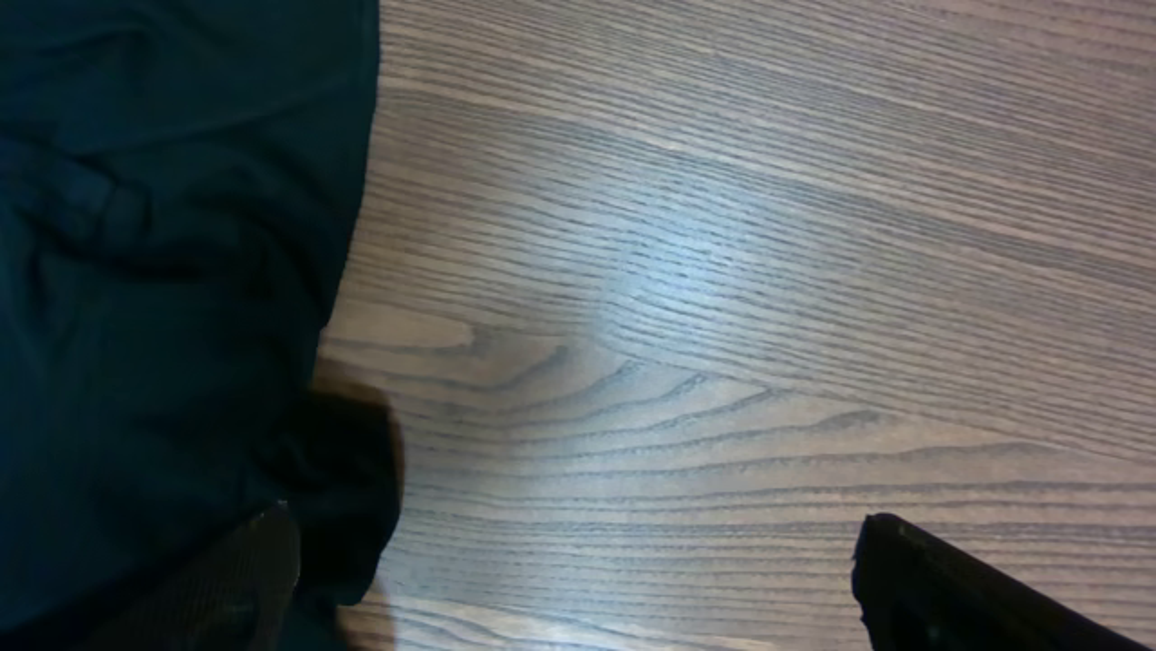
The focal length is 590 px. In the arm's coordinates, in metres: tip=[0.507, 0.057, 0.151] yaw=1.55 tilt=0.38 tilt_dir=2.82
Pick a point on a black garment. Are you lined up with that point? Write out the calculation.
Black garment: pixel (186, 105)
Where the gripper would land: (535, 371)
Gap right in the image ~ -0.126 m
Gap up in the image ~ 0.100 m
Image right, in the arm's axes = (cos(yaw), sin(yaw)) = (cos(1.55), sin(1.55)) = (0.021, 1.000)
Image up, in the arm's axes = (-sin(yaw), cos(yaw)) = (-1.000, 0.021)
Move = gap right * image right + gap up * image up = -0.126 * (0.021, 1.000) + 0.100 * (-1.000, 0.021) = (-0.103, -0.124) m
Target = tip + move = (0.507, 0.057) + (-0.103, -0.124) = (0.404, -0.067) m
Distance to move = sqrt((-0.103)**2 + (-0.124)**2) = 0.161 m
Lined up (within 0.02 m)? 0.161 >= 0.02, so no
